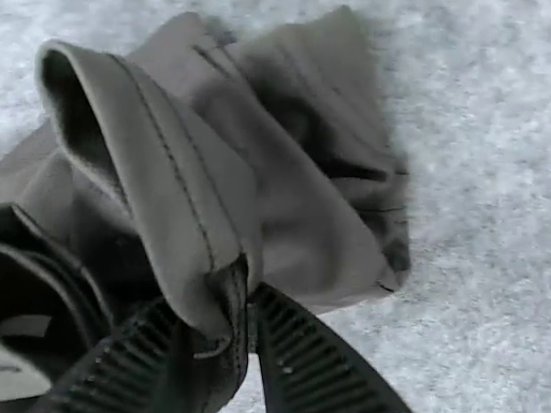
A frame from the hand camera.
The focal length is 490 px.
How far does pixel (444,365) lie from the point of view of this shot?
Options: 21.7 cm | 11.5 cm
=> 21.7 cm
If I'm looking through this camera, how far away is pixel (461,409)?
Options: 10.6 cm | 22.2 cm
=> 22.2 cm
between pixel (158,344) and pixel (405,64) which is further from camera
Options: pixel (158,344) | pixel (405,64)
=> pixel (405,64)
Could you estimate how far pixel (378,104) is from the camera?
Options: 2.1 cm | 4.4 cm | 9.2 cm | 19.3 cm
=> 19.3 cm
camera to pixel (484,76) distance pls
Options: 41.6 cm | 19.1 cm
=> 19.1 cm
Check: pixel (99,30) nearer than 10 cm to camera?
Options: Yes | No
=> No
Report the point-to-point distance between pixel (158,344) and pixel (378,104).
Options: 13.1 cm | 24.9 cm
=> 13.1 cm
